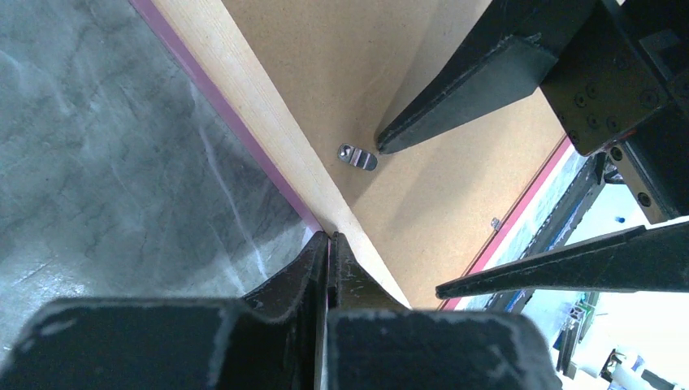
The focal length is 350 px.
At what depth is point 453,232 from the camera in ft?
0.798

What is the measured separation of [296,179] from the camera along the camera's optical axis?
0.126 m

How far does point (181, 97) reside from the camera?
110 millimetres

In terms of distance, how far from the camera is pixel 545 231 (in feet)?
1.408

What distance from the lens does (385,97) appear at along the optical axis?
0.156 metres

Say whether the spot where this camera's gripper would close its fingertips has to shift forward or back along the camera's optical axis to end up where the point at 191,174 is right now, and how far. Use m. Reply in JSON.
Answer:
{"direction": "back", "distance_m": 0.029}

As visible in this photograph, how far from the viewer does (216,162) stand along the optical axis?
124mm

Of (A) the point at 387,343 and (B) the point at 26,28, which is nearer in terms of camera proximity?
(A) the point at 387,343

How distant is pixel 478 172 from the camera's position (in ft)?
0.776

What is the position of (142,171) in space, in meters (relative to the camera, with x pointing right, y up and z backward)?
(-0.063, 0.008, -0.110)

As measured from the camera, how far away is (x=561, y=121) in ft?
0.496

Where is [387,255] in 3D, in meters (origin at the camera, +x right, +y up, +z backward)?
(0.025, -0.033, -0.201)

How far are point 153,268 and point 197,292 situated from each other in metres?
0.021

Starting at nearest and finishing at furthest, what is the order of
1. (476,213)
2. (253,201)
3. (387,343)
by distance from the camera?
(387,343) → (253,201) → (476,213)

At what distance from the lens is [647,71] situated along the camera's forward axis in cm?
10.6

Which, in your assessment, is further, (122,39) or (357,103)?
(357,103)

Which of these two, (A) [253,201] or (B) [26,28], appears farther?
(A) [253,201]

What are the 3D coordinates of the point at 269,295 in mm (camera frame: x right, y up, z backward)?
(-17, -23, -81)

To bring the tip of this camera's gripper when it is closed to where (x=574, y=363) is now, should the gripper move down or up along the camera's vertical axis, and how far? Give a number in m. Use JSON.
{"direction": "down", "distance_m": 0.451}

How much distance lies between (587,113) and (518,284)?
2.95 inches

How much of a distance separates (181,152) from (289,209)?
5.3 cm

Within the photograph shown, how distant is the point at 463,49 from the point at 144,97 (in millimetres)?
106

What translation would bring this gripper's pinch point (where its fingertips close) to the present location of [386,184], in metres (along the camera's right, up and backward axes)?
(0.028, 0.024, -0.030)

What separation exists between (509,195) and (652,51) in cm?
18.4

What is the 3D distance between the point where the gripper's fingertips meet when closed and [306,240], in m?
0.021

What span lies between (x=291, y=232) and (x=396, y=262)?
78 mm

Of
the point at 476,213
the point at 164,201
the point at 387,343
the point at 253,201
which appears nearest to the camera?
the point at 387,343
